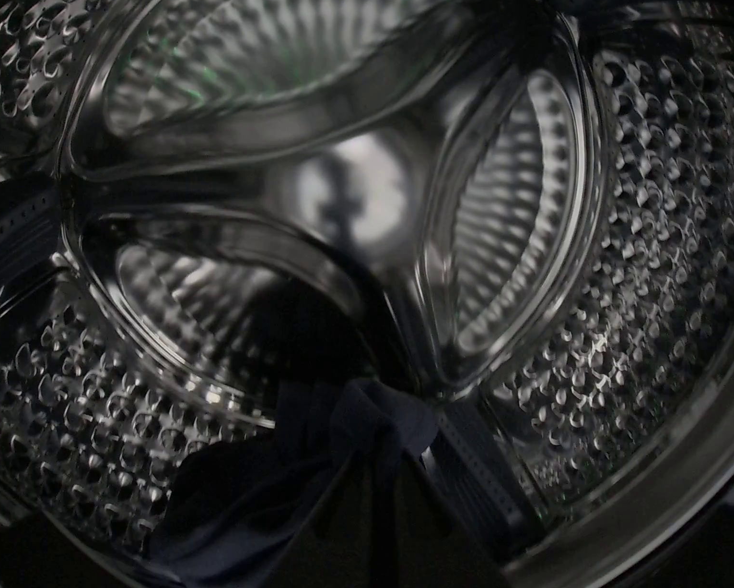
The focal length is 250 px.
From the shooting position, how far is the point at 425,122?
0.129 m

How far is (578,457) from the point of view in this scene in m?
0.150

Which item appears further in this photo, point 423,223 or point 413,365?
point 413,365

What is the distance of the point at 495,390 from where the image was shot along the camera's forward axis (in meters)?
0.257

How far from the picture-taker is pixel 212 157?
135 millimetres

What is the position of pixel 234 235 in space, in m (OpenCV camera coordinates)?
(-0.093, -0.042, 0.162)

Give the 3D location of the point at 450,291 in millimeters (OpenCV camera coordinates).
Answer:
(71, -3, 206)

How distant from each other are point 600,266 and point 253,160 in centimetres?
31.8

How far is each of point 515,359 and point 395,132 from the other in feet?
0.872

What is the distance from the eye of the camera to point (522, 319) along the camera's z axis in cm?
26.9

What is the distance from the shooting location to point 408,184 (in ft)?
0.487

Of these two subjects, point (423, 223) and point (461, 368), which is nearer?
point (423, 223)

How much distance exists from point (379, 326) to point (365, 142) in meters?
0.138

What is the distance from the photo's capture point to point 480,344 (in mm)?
278

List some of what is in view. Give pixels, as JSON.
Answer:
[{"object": "dark navy cloth", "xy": [243, 513]}]

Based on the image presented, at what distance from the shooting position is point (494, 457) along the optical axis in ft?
0.602

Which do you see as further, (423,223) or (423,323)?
(423,323)

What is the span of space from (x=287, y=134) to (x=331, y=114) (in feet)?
0.090
